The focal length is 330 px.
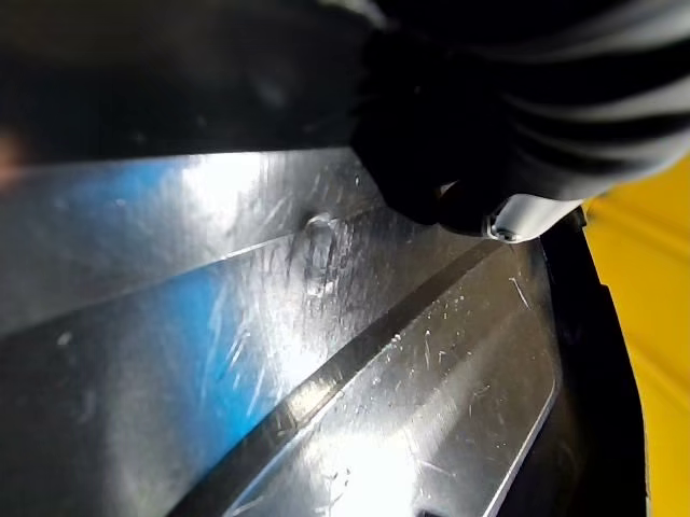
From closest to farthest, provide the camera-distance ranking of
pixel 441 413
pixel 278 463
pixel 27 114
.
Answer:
pixel 27 114
pixel 278 463
pixel 441 413

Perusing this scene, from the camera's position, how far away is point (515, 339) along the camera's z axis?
14.2 cm

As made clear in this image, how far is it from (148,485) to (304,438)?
0.028m

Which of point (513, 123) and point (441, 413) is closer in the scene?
point (513, 123)

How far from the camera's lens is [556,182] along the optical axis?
6.7 cm

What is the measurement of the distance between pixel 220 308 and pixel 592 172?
0.074 metres

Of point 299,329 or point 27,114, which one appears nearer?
point 27,114

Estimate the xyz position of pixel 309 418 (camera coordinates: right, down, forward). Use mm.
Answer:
(-9, 32, 68)

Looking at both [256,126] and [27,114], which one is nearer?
[27,114]

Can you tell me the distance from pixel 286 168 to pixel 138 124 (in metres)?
0.026

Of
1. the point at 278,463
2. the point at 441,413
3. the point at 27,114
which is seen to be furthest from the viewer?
the point at 441,413

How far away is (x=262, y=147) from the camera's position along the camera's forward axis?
64mm

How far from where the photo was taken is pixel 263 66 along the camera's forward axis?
0.060 meters

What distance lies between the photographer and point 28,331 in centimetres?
4.1

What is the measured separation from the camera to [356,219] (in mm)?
80

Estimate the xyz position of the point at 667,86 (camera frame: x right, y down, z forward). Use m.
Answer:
(0.045, -0.026, 0.046)

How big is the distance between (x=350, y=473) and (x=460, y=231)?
0.243 ft

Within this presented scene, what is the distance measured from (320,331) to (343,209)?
0.029m

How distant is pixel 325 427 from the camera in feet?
0.234

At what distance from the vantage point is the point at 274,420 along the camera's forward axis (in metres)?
0.065

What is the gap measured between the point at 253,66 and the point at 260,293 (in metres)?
0.042

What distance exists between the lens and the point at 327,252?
0.073 metres

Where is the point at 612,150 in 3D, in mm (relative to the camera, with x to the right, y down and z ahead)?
(45, -20, 56)
